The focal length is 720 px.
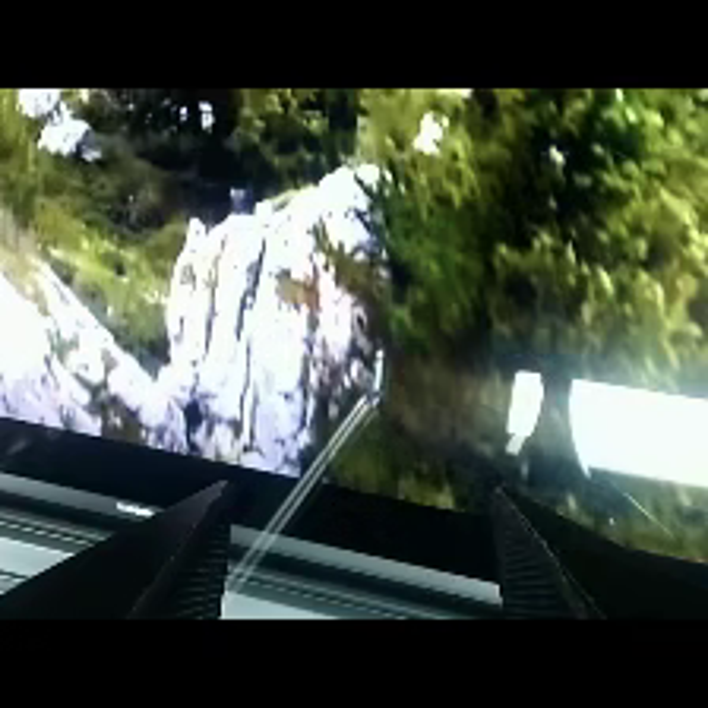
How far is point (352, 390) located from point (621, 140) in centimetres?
16.1

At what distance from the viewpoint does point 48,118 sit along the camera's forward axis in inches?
14.09

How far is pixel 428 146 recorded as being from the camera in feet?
1.04

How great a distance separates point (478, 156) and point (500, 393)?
10.9 centimetres

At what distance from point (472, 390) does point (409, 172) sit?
106mm

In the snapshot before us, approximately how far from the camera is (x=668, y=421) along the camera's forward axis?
33.0 cm

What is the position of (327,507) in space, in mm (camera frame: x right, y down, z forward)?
(7, 61, 388)

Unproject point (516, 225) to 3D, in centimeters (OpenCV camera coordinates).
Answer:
(8.9, -7.3, 31.8)

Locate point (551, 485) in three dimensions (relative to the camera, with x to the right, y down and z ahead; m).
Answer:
(0.116, 0.045, 0.353)

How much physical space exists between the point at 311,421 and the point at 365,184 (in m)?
0.12

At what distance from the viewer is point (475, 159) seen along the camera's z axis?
1.027ft

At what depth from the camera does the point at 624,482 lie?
0.34 meters

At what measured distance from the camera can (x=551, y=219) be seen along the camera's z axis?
0.31 metres

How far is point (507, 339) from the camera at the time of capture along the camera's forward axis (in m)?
0.34

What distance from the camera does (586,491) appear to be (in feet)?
1.15

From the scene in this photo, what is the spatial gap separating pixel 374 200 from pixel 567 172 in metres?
0.08

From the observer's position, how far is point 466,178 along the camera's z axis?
316mm

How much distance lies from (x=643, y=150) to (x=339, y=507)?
220 millimetres
